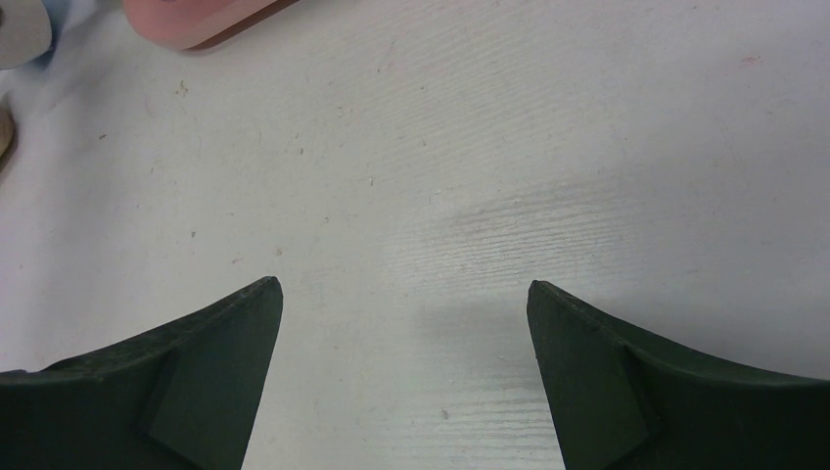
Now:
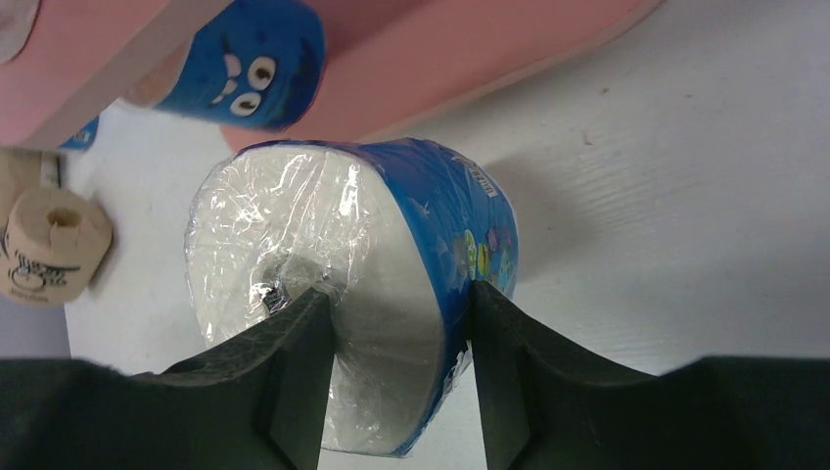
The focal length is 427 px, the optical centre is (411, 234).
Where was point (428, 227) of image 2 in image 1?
out of view
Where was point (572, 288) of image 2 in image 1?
[435, 149]
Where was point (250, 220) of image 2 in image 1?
out of view
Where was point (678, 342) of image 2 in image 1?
[534, 200]
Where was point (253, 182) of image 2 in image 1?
out of view
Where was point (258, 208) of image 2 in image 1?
out of view
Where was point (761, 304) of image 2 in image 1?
[619, 149]
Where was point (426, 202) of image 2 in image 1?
out of view
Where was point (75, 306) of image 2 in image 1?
out of view
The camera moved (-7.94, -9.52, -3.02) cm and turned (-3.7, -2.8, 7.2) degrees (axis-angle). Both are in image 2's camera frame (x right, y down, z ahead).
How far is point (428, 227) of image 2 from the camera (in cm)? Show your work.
Same point in image 1: out of view, so can't triangulate
Estimated depth ≈ 12.2 cm
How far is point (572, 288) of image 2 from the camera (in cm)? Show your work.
Same point in image 1: (435, 149)
Lens distortion: small
With the camera's turn undone = (435, 149) rotated by (3.7, 2.8, -7.2) degrees = (444, 116)
Disparity in y = 116 - 288 = -172 px
Pixels from centre = 116 - 234 = -118 px
Depth = (focal length · move down - pixels from centre · move ahead) / disparity = (427 · (-9.52) - (-118) · (-3.02)) / (-172) = (-4065.04 - 356.36) / (-172) = -4421.4 / (-172) = 25.7 cm
